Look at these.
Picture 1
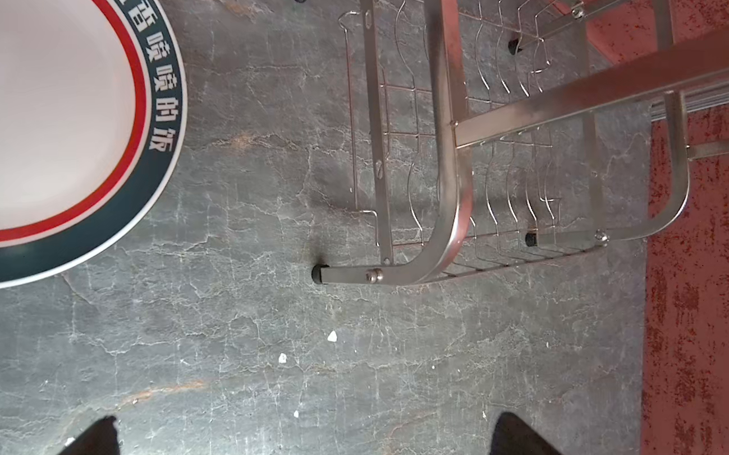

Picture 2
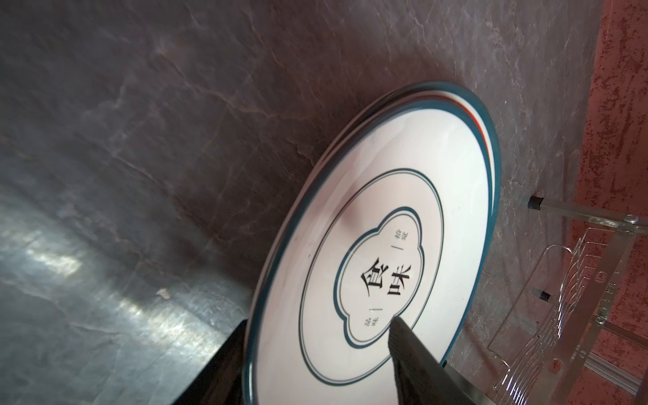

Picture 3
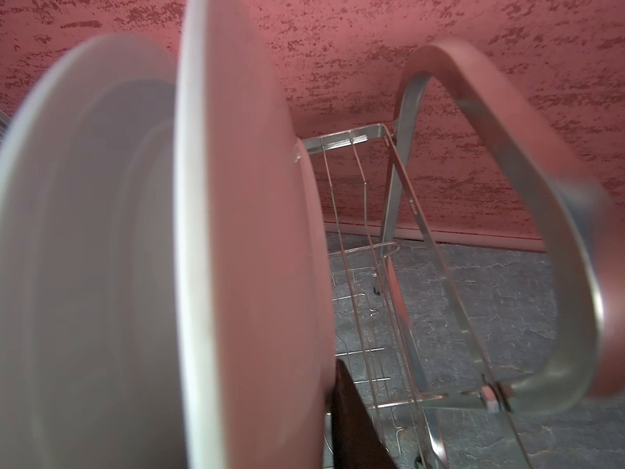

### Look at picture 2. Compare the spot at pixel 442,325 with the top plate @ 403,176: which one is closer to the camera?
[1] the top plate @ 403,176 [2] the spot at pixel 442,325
[1]

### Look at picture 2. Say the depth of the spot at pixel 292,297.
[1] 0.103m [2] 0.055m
[1]

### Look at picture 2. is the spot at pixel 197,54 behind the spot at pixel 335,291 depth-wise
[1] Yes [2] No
[2]

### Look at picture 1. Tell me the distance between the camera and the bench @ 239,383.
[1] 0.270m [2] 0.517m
[1]

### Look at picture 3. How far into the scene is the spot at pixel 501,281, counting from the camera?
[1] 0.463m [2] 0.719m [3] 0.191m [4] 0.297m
[1]

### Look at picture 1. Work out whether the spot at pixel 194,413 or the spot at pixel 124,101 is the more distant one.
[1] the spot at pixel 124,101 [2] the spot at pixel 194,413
[2]

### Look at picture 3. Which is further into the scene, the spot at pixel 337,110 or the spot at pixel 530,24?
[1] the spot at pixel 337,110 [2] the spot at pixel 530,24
[1]

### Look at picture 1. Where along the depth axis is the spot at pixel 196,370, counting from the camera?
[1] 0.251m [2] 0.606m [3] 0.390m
[1]

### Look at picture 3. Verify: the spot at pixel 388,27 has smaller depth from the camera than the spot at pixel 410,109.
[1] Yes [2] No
[2]

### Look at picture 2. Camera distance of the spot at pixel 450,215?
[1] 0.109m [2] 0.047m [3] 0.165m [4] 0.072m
[3]

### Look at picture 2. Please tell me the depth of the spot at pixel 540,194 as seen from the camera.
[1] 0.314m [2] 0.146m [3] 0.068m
[1]

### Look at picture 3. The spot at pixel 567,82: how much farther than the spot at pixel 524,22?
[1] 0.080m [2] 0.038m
[2]

